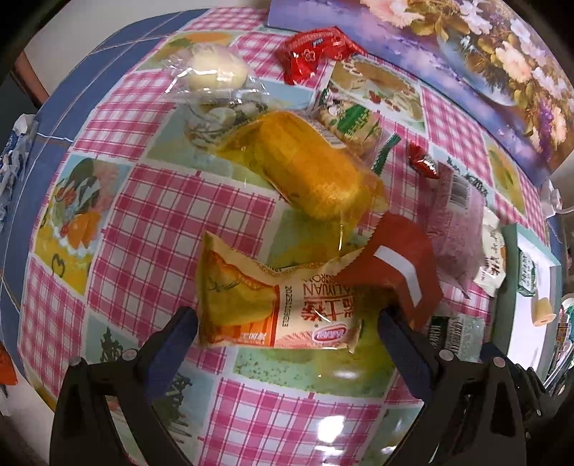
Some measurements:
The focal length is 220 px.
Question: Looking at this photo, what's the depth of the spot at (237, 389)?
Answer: Around 11.9 cm.

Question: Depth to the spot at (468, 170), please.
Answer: Around 17.4 cm.

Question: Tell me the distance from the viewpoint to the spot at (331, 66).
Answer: Around 18.1 cm.

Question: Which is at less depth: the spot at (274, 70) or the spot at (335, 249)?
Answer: The spot at (335, 249).

